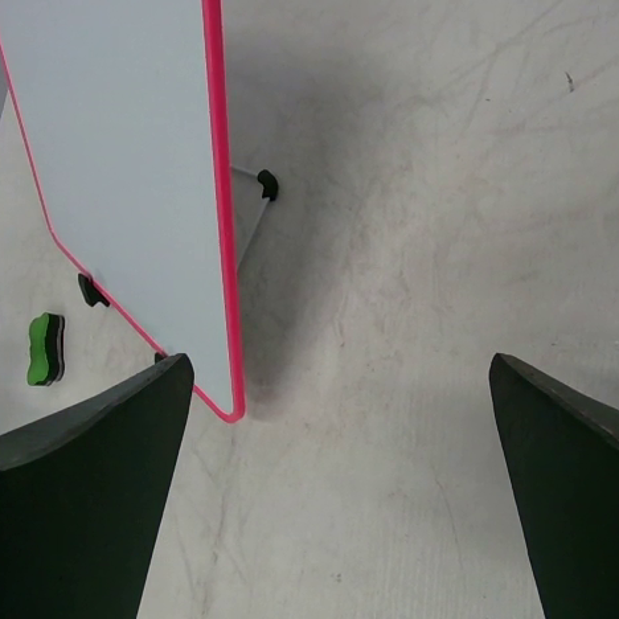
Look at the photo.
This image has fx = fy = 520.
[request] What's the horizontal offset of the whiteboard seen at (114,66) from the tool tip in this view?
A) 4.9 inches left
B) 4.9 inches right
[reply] A
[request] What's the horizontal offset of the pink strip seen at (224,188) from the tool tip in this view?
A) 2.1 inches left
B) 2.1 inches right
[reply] A
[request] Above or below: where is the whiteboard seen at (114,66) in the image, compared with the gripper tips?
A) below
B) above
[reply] B
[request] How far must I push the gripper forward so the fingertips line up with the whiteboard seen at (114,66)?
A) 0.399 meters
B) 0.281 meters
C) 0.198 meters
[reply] C
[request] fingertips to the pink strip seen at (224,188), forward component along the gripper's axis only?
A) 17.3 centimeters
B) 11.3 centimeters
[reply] B
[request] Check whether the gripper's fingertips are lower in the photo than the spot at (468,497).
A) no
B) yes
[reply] A
